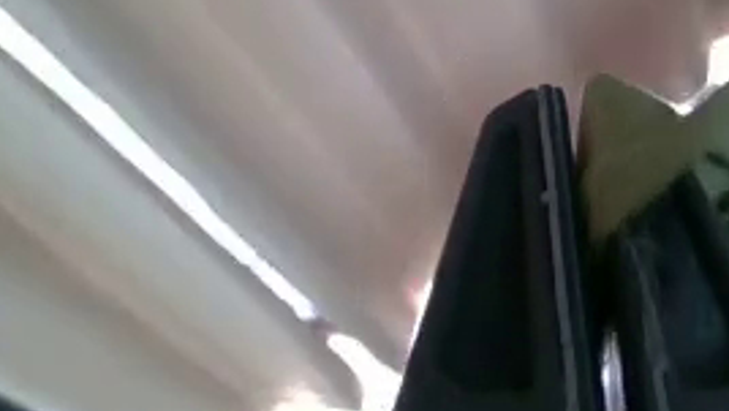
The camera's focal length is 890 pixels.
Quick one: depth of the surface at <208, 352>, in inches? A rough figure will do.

42 in

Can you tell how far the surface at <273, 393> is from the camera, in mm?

1143 mm

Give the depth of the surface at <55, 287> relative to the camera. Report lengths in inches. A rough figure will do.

36 in

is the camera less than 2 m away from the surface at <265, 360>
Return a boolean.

True

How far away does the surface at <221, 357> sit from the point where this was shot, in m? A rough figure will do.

1.06 m

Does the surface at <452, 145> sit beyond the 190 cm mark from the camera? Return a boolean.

False

